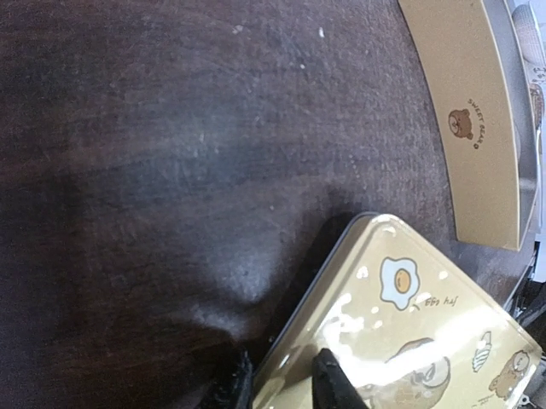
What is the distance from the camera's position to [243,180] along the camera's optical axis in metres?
0.092

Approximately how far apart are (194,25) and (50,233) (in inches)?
2.97

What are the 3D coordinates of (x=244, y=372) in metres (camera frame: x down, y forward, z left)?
(0.048, 0.077, 0.011)

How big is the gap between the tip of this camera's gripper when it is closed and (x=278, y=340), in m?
0.009

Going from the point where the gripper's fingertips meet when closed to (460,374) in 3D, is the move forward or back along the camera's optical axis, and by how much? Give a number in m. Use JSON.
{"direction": "forward", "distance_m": 0.019}

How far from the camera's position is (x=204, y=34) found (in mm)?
78

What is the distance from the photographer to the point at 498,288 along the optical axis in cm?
31.2

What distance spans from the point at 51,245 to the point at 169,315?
4.2cm

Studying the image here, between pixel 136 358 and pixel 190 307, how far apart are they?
0.026 meters

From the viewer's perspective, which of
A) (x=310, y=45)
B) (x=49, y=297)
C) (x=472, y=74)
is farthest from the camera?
(x=472, y=74)

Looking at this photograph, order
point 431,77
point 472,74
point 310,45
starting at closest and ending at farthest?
1. point 310,45
2. point 472,74
3. point 431,77

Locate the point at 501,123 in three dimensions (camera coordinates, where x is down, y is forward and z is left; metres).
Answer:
(-0.050, 0.123, -0.124)

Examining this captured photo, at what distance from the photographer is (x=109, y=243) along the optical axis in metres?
0.071

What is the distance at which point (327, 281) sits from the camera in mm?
96

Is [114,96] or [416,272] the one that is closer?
[114,96]

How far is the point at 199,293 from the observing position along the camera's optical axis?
3.42 inches

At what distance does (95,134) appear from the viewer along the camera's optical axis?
6.5cm

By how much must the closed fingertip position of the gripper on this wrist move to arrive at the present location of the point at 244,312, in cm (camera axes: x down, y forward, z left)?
(-1.8, 0.4, 1.4)

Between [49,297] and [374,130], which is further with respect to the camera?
[374,130]

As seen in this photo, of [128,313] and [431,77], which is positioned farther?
[431,77]

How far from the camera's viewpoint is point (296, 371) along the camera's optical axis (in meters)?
0.091

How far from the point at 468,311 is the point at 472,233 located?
0.277 ft

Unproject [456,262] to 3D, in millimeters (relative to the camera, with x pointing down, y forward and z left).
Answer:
(39, 197, -141)

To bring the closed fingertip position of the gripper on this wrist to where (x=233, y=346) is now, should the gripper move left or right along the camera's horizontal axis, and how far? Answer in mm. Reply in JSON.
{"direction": "left", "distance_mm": 18}

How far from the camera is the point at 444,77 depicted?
138 mm

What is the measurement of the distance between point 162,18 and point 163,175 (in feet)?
0.164

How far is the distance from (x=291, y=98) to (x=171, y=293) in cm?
7.8
